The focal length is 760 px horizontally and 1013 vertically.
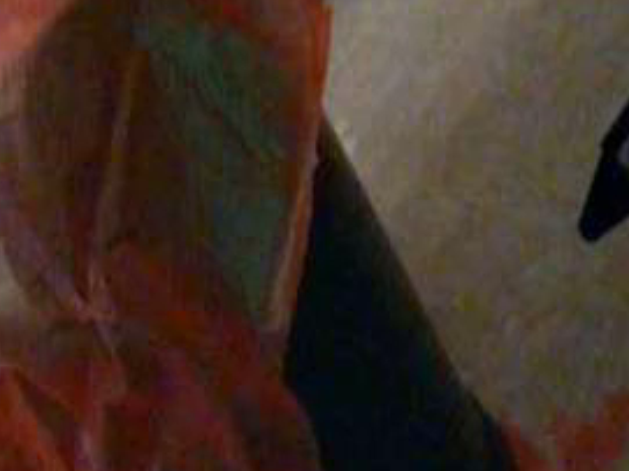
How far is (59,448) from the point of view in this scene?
0.221m

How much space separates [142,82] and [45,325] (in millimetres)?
62

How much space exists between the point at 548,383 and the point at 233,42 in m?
0.243

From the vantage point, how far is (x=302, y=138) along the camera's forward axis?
24.6 cm

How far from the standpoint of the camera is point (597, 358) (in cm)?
40.4

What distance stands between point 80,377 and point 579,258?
320mm

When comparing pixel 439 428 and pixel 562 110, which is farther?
pixel 562 110

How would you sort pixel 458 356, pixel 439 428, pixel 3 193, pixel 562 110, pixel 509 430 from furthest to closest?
pixel 562 110 → pixel 458 356 → pixel 509 430 → pixel 439 428 → pixel 3 193

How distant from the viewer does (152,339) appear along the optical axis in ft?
0.719

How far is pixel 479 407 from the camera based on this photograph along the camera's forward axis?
416 mm

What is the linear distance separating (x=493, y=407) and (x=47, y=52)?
0.948ft

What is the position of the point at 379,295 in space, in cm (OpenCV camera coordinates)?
(2.6, 1.9, 33.3)

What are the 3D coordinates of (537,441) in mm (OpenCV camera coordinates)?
(104, 75, 390)

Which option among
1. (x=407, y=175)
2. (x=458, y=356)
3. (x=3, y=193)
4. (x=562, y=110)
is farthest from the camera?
(x=407, y=175)

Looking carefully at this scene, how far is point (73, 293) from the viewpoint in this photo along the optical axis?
0.211 meters

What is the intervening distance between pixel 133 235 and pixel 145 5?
0.174 feet

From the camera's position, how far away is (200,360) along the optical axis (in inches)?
8.89

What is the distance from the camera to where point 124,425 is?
22.2cm

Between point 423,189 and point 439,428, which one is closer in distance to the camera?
point 439,428

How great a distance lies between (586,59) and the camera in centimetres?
57.8

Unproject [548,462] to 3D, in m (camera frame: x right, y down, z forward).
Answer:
(0.107, 0.080, 0.379)

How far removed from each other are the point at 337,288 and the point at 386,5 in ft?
1.964
